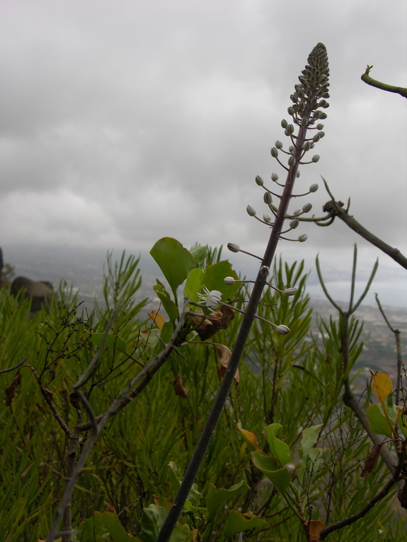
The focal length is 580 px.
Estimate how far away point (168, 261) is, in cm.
62.1
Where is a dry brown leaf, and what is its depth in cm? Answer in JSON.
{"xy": [214, 322], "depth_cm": 59.7}
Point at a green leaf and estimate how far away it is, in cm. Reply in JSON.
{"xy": [172, 261], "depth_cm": 62.0}
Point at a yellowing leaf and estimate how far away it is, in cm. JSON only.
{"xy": [224, 360], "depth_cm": 59.0}
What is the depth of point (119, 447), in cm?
86.9
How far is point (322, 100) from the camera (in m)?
0.664
